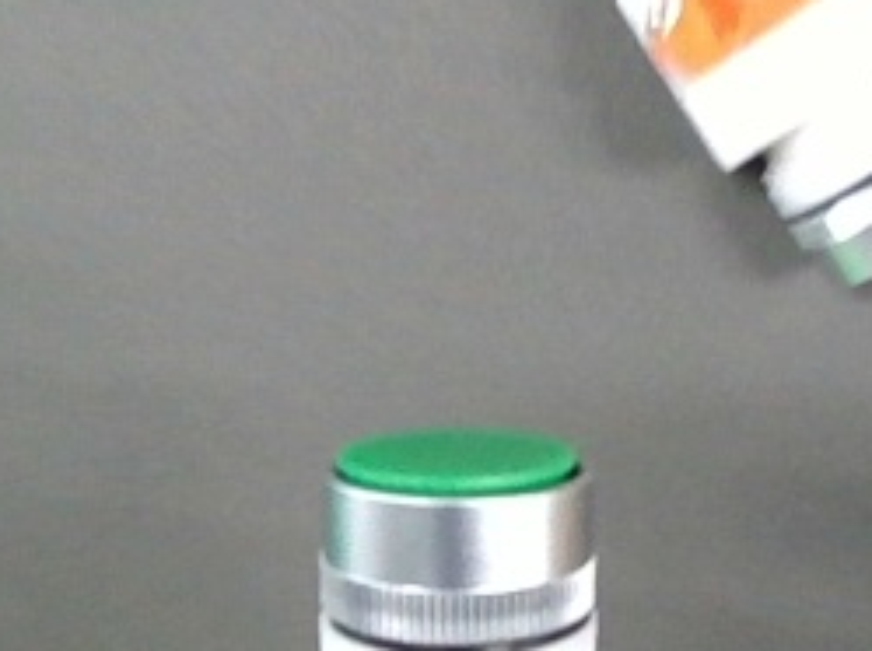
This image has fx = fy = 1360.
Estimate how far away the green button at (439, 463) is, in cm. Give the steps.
Real size ≈ 2.3 cm
Endpoints: (337, 463), (579, 463)
Size in pixels = 579 - 337 = 242 px
Distance = focal length · real size / size in pixels = 1360 · 2.3 / 242 = 12.9 cm
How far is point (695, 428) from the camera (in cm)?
25.7
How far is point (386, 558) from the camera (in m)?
0.125
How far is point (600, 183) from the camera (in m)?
0.245
